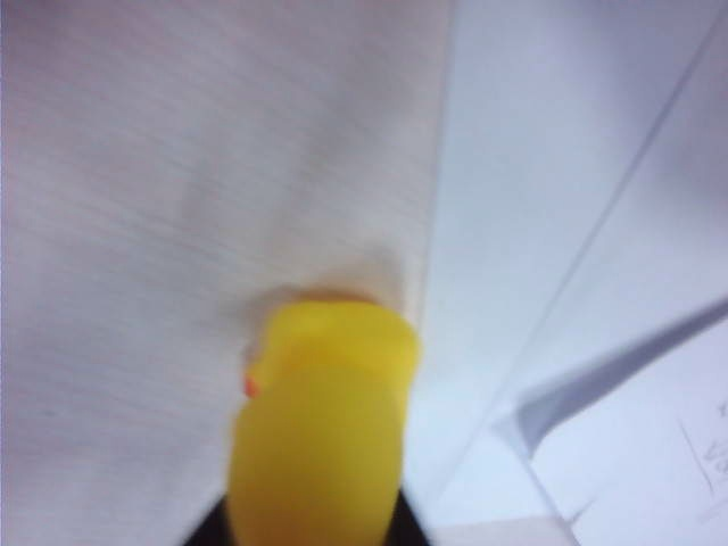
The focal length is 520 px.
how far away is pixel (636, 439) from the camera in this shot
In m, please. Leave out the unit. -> 0.151
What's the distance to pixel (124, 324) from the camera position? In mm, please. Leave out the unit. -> 110
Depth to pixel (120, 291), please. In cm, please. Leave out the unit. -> 10.6
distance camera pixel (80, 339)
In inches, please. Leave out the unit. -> 4.3
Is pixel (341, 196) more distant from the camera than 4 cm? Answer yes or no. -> Yes.
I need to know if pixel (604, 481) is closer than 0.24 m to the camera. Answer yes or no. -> Yes.
